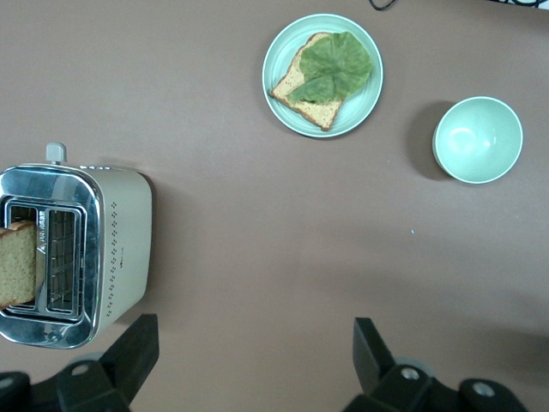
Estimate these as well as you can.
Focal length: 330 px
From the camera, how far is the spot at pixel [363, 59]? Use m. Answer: Close to 0.540 m.
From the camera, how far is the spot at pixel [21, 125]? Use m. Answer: Close to 0.604 m.
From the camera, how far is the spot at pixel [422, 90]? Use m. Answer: Close to 0.569 m.
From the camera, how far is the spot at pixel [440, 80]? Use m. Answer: Close to 0.566 m.
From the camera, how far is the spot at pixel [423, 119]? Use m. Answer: Close to 0.573 m.
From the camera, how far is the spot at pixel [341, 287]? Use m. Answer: Close to 0.609 m.
